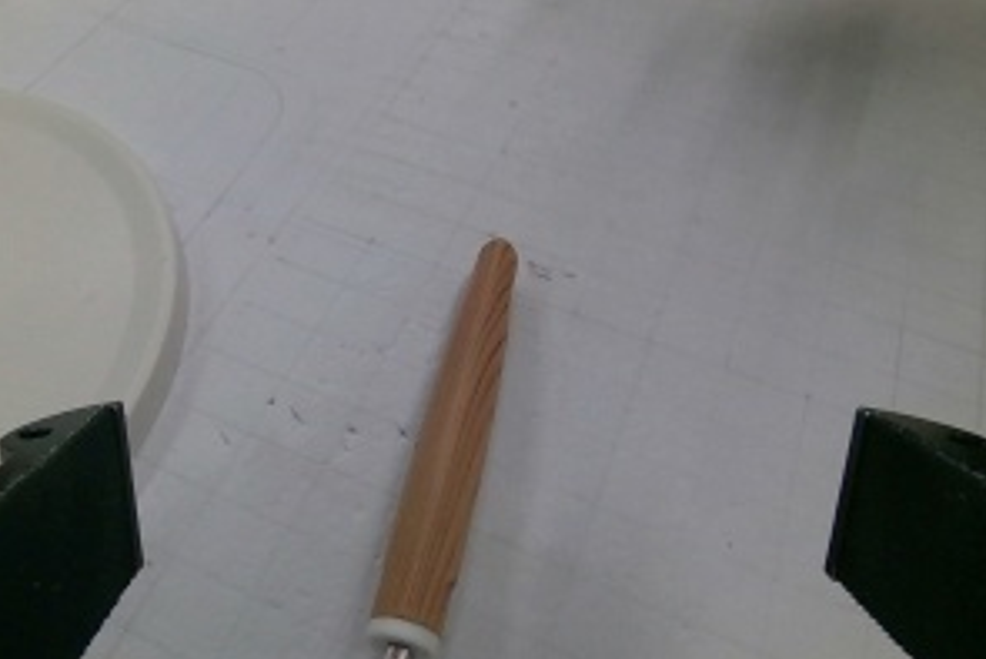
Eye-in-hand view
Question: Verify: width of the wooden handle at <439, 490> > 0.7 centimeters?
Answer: Yes

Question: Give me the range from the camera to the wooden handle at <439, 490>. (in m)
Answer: 0.174 meters

